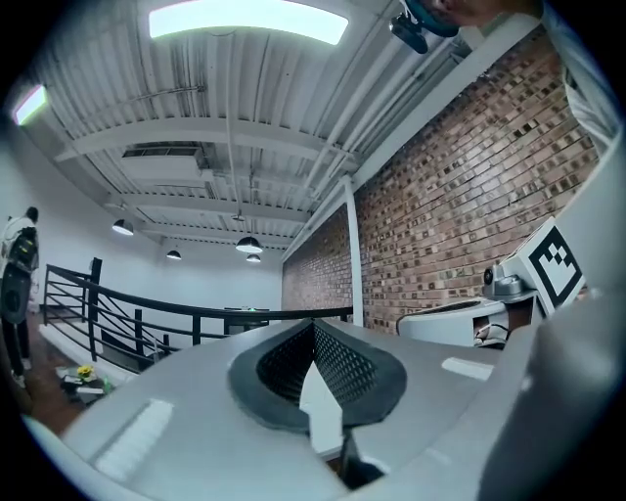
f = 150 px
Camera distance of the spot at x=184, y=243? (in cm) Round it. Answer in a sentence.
That's 504 cm.
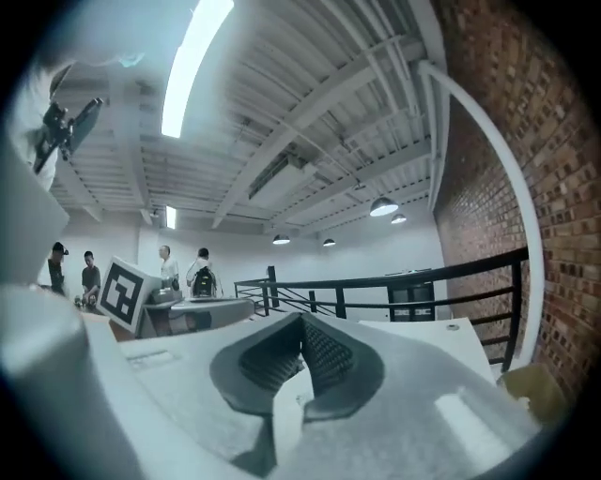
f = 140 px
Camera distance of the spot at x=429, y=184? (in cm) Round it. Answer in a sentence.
That's 322 cm.
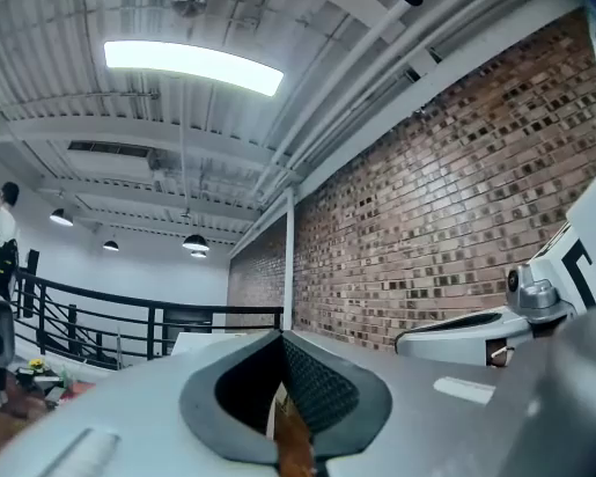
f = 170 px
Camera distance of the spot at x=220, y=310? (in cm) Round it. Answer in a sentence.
That's 174 cm.
